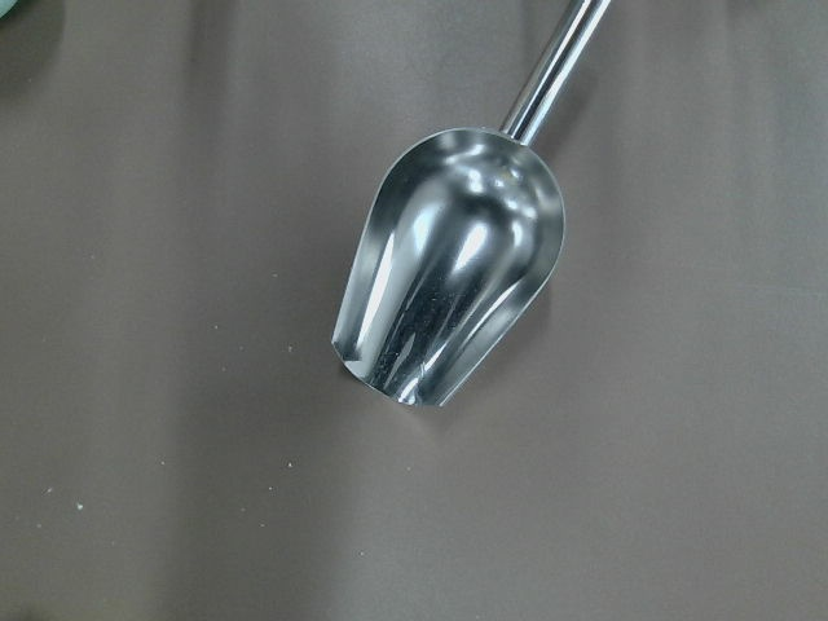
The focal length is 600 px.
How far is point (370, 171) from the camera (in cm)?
34.0
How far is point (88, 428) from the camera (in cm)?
32.9
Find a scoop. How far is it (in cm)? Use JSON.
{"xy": [461, 242], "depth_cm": 31.3}
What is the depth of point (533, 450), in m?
0.323
